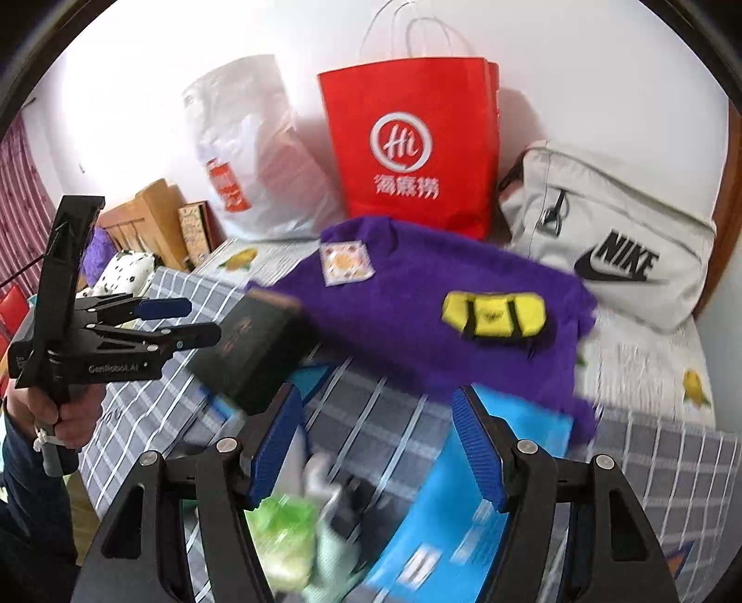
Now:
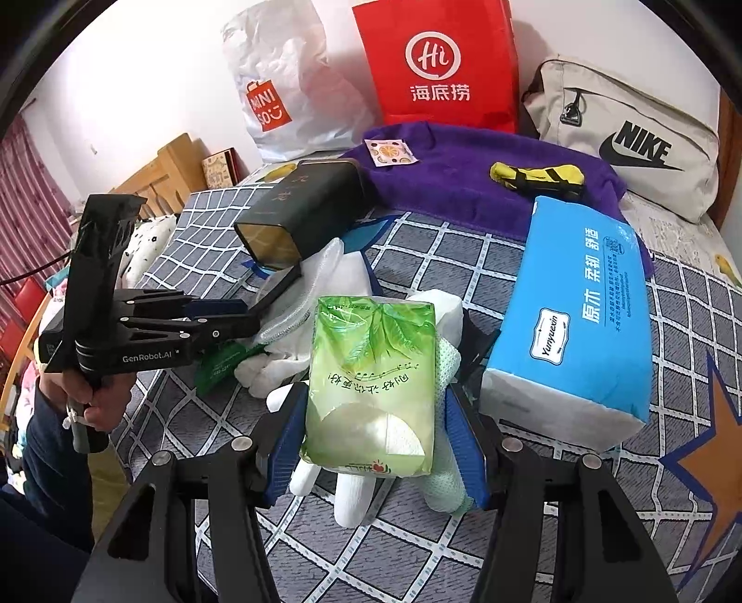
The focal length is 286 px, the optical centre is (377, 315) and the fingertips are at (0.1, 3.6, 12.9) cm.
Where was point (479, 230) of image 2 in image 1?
[416, 390]
